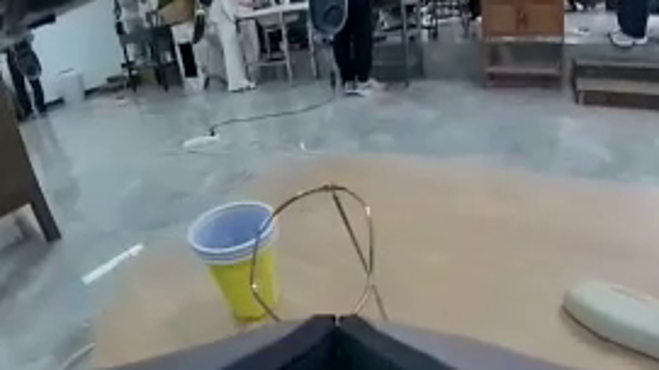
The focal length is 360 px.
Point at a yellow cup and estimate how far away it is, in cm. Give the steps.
Pixel: (224, 232)
Edges: (208, 263), (276, 260)
Apparent span = √((276 − 208)² + (263 − 260)²) = 68 px
True span ≈ 5.3 cm
Depth = focal length × true span ÷ apparent span = 360 × 5.3 ÷ 68 = 28.1 cm
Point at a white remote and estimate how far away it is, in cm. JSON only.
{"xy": [618, 315], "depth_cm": 20.9}
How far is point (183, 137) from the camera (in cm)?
247.7
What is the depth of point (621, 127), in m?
1.690
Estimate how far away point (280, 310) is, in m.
0.306
